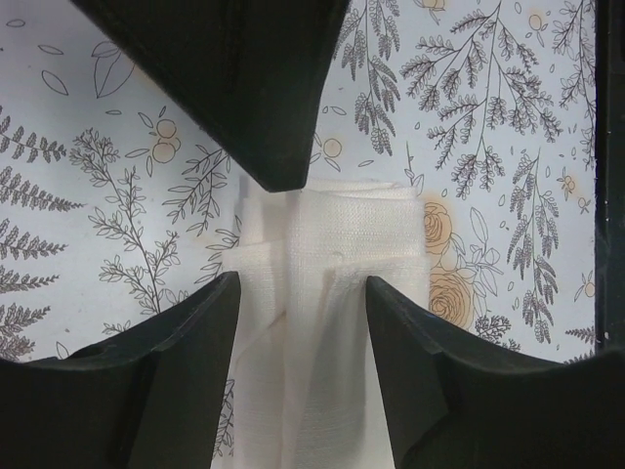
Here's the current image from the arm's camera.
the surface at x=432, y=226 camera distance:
0.198 metres
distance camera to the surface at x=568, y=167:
0.223 metres
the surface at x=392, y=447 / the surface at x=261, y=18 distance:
0.110 metres
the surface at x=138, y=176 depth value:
0.162 metres
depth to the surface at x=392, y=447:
0.103 metres
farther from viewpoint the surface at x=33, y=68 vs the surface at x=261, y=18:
the surface at x=33, y=68
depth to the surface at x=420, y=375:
0.079 metres
